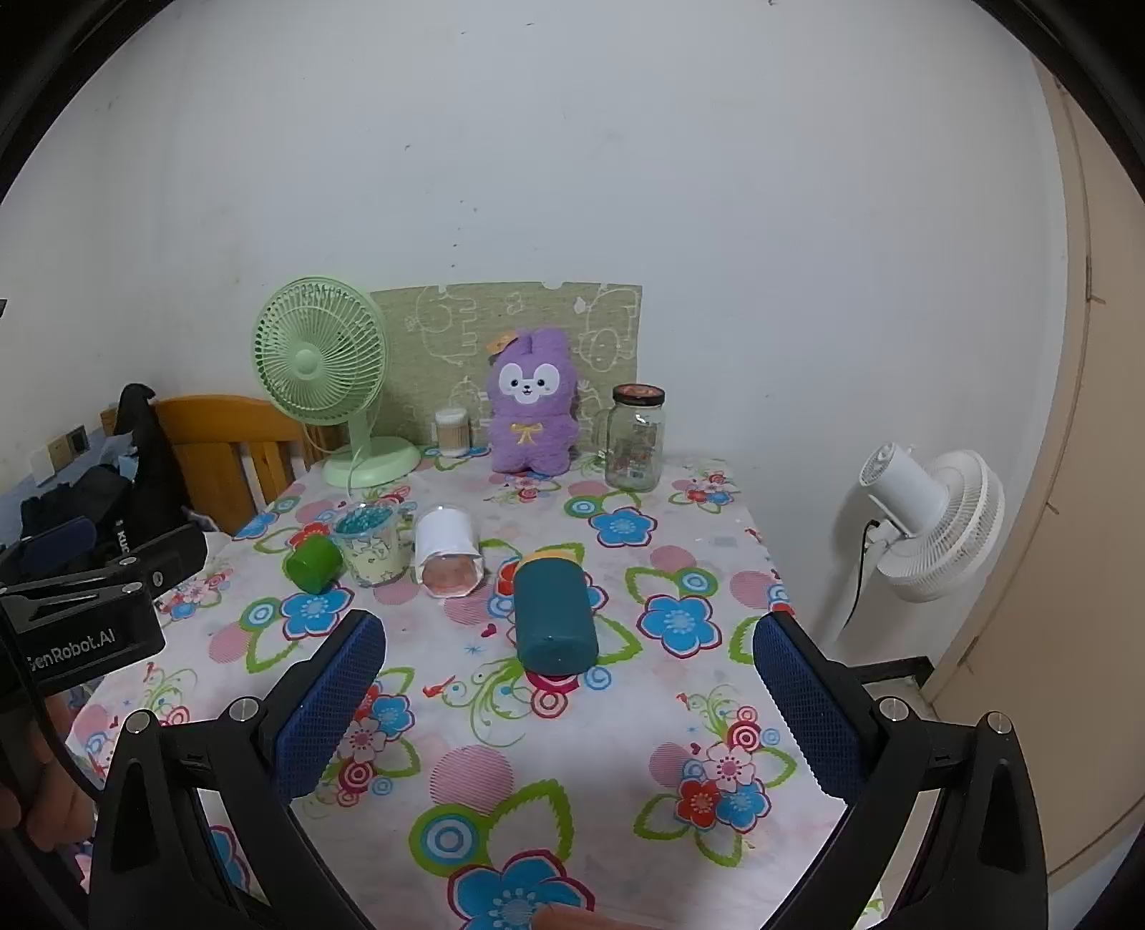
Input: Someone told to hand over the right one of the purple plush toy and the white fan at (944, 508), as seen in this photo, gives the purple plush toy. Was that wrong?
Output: Yes
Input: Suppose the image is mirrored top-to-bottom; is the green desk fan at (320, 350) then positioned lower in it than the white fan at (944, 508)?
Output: Yes
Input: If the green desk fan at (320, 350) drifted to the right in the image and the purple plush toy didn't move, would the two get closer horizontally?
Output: Yes
